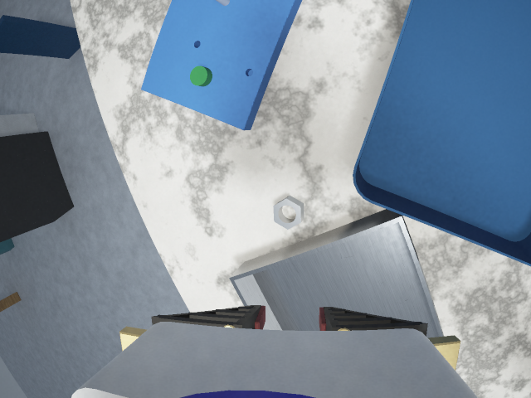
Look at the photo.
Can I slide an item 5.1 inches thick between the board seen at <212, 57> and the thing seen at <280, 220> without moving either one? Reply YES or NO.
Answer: NO
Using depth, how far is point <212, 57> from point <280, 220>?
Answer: roughly 6.4 inches
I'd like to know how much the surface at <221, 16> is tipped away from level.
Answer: roughly 0 degrees
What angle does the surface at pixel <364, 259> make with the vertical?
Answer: roughly 90 degrees
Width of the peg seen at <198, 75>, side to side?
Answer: roughly 0.7 inches
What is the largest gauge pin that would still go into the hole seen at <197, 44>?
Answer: roughly 0.3 inches
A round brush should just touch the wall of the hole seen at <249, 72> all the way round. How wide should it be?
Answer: roughly 0.3 inches
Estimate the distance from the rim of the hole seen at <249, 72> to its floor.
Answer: roughly 0.3 inches
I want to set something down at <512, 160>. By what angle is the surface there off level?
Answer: roughly 0 degrees
